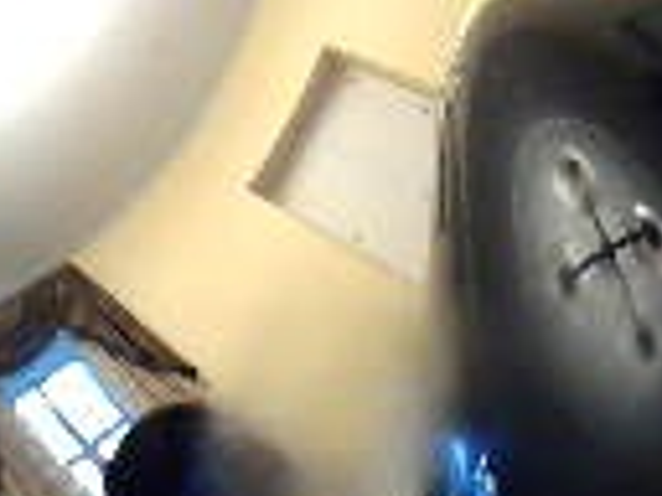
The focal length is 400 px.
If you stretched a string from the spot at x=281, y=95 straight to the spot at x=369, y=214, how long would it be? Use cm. Approximately 135.1 cm.
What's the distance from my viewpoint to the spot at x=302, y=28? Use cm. Approximately 338.5 cm.
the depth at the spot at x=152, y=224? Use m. Approximately 3.313 m.
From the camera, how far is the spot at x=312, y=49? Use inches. Approximately 131.5 in.
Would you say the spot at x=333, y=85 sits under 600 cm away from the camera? Yep.
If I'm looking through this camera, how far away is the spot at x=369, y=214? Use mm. Approximately 3424 mm.
